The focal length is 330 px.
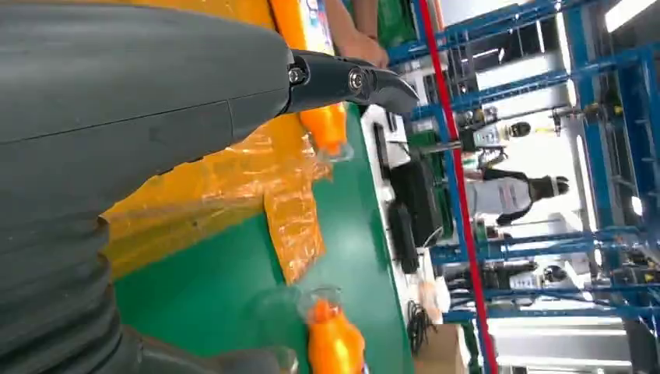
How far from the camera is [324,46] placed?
480 mm

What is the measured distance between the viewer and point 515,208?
6.888 feet

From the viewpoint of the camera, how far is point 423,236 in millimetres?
881

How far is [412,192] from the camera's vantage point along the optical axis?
0.899 m

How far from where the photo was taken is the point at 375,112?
929mm

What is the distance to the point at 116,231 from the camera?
24.2 cm
